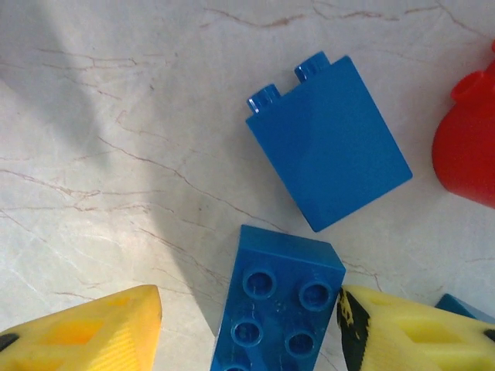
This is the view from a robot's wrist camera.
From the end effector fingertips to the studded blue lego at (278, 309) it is 1.0 cm.
